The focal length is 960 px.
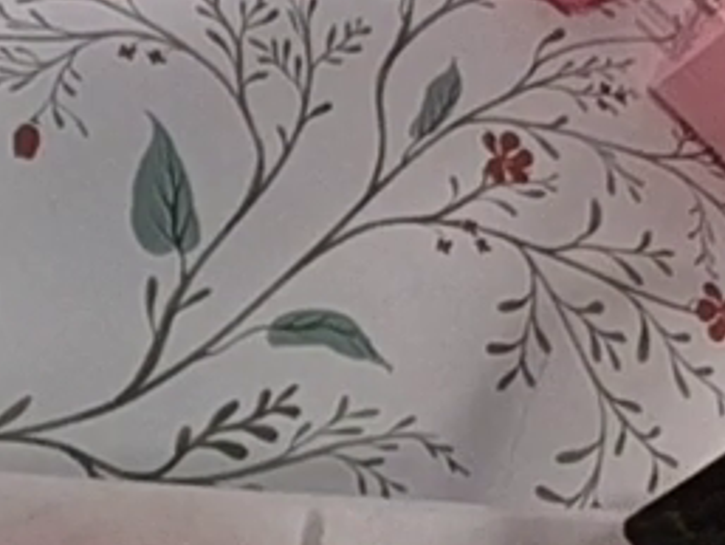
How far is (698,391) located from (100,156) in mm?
156

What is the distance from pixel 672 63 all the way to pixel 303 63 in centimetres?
11.2

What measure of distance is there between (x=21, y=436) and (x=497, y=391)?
0.103 meters

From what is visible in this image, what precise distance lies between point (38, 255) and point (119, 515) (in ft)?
0.208

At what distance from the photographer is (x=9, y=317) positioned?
0.560 feet

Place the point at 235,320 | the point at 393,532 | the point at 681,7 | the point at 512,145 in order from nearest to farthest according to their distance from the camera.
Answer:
the point at 393,532 < the point at 235,320 < the point at 512,145 < the point at 681,7

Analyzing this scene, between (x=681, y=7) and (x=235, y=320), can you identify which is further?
(x=681, y=7)

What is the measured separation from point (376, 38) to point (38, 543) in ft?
0.496

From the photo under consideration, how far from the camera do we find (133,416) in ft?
0.571

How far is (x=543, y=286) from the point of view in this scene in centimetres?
22.7

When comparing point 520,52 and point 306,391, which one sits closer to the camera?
point 306,391

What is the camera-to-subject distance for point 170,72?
20.6cm

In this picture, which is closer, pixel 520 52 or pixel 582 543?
pixel 582 543

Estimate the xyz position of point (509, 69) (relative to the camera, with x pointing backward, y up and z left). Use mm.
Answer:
(-249, 53, -39)

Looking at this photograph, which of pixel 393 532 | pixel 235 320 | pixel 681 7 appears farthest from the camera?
pixel 681 7

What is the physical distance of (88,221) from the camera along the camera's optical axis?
18.5 centimetres

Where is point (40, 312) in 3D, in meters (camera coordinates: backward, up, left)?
(-0.174, -0.007, 0.060)

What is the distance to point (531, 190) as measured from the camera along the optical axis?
23.7 cm

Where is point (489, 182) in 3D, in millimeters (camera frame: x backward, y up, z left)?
(-231, 22, -31)

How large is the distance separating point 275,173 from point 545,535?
9.4 centimetres

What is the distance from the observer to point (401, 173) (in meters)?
0.221

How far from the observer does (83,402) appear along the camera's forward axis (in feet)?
0.560

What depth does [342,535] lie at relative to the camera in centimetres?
15.0
